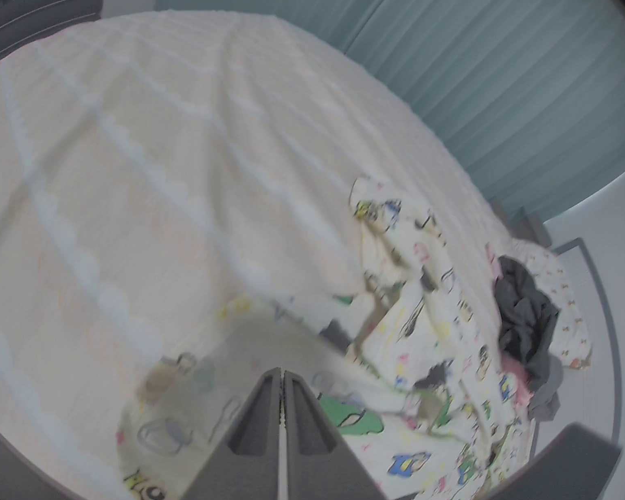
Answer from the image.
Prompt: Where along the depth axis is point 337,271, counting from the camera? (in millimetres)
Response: 172 millimetres

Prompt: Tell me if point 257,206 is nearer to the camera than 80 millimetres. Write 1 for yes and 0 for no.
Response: 0

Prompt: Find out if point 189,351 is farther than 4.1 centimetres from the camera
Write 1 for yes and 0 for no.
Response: 1

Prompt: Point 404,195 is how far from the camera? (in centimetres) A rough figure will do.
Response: 24 centimetres

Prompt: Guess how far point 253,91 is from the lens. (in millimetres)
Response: 235 millimetres

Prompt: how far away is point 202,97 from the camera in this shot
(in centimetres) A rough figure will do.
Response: 18 centimetres

